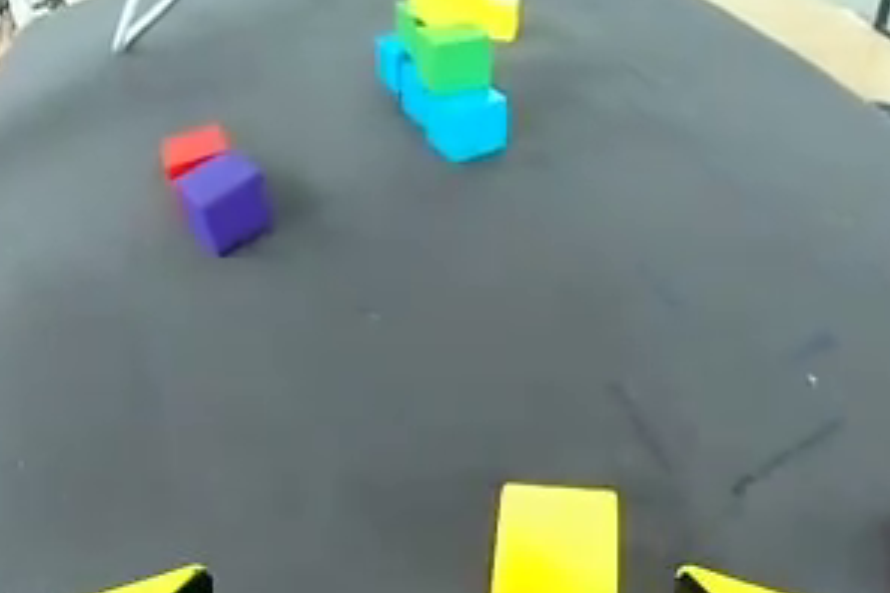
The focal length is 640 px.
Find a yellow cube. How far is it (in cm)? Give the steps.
Location: (555, 540)
Opposite edges: (495, 554), (615, 562)
Apparent size = √((615 − 495)² + (562 − 554)²) = 120 px
Actual size ≈ 2.9 cm
Distance from the camera = focal length × actual size / apparent size = 640 × 2.9 / 120 = 15.5 cm
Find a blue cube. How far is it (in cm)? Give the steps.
Location: (462, 124)
Opposite edges: (427, 129), (508, 121)
Apparent size = √((508 − 427)² + (129 − 121)²) = 81 px
Actual size ≈ 4.0 cm
Distance from the camera = focal length × actual size / apparent size = 640 × 4.0 / 81 = 31.6 cm
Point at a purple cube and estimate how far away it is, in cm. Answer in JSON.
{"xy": [223, 196], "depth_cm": 24.7}
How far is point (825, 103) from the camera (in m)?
0.375
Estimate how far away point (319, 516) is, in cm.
18.7
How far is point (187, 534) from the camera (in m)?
0.181
